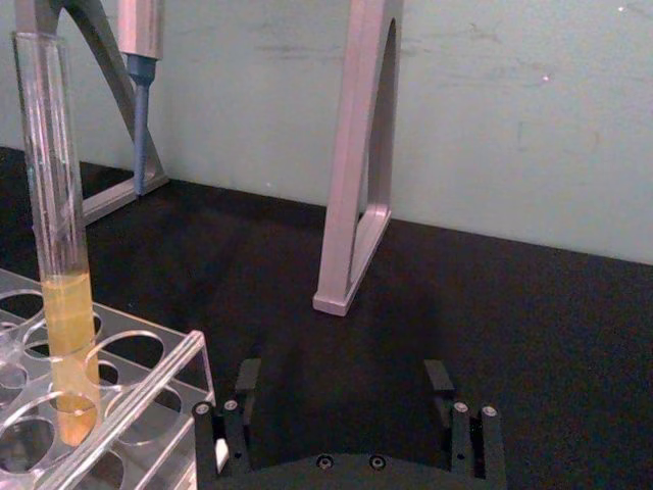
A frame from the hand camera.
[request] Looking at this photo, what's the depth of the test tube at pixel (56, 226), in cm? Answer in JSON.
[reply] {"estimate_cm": 16.5}
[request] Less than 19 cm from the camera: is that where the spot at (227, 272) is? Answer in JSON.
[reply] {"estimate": false}
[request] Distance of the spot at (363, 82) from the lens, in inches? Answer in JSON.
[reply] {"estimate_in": 9.7}
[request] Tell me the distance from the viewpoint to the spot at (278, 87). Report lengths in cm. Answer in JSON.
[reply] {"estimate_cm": 41.6}
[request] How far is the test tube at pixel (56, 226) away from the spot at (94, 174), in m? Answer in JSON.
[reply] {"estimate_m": 0.403}
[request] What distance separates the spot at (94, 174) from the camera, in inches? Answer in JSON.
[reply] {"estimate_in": 20.2}
